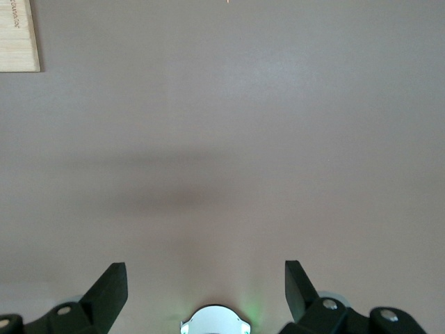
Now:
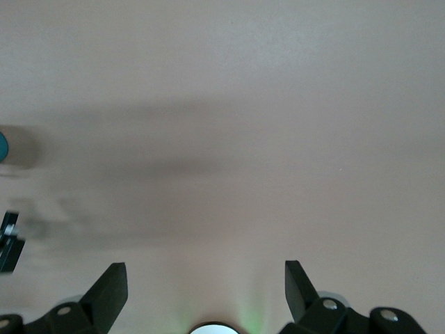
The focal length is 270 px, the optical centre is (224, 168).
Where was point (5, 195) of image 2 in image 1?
[42, 175]
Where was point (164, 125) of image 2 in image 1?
[181, 118]
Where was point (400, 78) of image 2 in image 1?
[371, 85]
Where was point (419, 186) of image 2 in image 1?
[394, 176]
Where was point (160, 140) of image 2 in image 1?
[177, 131]
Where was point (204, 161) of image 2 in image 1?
[212, 149]
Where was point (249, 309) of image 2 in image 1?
[247, 292]
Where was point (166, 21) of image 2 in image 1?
[187, 36]
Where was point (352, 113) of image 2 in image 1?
[334, 112]
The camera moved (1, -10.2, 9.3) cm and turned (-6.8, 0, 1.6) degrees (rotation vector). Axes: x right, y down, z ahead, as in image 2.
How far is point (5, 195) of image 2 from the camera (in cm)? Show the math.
In image 1: (42, 175)
Lens distortion: small
Corrected for the turn = (42, 175) rotated by (6.8, 0, -1.6) degrees = (41, 148)
Parallax in y = 148 - 195 = -47 px
Pixels from centre = 148 - 168 = -20 px
Depth = (focal length * move down - pixels from centre * move ahead) / parallax = (270 * (-10.2) - (-20) * 9.3) / (-47) = (-2754 - (-186)) / (-47) = -2568 / (-47) = 54.6 cm
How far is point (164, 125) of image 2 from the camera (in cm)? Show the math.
In image 1: (181, 118)
Lens distortion: small
Corrected for the turn = (181, 118) rotated by (6.8, 0, -1.6) degrees = (178, 85)
Parallax in y = 85 - 125 = -40 px
Pixels from centre = 85 - 168 = -83 px
Depth = (focal length * move down - pixels from centre * move ahead) / parallax = (270 * (-10.2) - (-83) * 9.3) / (-40) = (-2754 - (-771.9)) / (-40) = -1982.1 / (-40) = 49.6 cm
